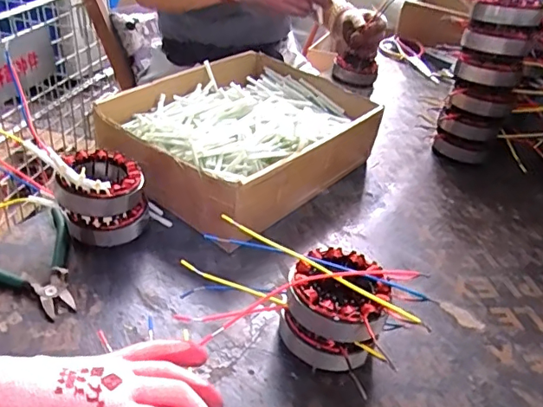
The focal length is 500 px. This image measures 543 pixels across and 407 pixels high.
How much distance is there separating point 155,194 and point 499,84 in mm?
481

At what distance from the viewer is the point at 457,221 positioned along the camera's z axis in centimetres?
65.5

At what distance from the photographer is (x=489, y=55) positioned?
0.712 metres

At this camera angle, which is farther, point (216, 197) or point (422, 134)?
point (422, 134)

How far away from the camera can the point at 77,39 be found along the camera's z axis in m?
1.224

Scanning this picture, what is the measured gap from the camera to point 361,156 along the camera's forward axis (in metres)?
0.703

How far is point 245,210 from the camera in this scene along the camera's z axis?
0.529 meters

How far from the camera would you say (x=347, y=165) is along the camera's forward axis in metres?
0.676

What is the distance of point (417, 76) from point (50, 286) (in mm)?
848

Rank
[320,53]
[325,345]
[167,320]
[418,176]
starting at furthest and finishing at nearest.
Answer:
[320,53]
[418,176]
[167,320]
[325,345]

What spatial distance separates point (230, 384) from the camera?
41.8 centimetres

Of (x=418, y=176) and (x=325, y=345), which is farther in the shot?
(x=418, y=176)

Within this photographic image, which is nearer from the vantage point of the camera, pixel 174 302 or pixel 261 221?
pixel 174 302

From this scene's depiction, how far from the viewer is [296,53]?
1.170 m

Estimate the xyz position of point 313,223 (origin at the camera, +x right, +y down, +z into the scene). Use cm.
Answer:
(5.0, 2.5, 61.7)

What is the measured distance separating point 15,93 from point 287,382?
91.3 cm

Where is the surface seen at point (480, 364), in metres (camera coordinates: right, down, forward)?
(0.191, 0.147, 0.473)

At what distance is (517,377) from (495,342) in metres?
0.039

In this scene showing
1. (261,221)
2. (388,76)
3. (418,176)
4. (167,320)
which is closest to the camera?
(167,320)

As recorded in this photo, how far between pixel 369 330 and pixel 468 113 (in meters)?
0.451

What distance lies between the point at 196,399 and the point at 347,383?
0.496ft

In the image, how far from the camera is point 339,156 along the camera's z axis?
64.0 cm

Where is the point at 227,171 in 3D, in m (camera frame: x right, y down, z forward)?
(-0.048, -0.034, 0.543)
